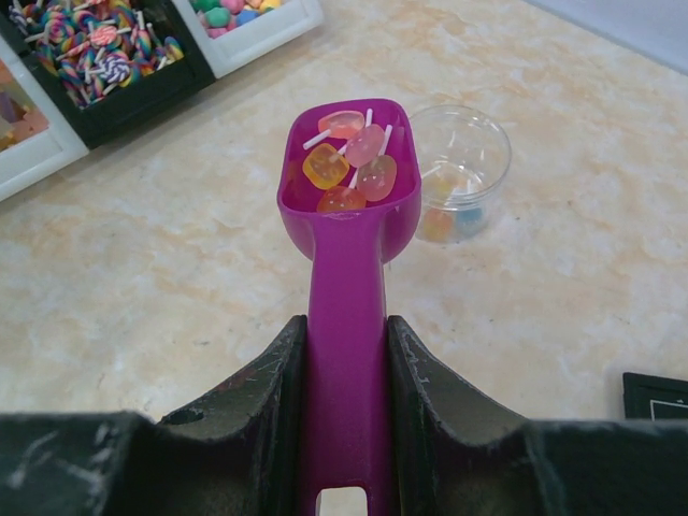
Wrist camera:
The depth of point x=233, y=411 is 3.0 in.
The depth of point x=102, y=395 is 12.4 in.
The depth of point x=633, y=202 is 14.5 in.
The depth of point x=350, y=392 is 4.4 in.
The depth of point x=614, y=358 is 12.2 in.
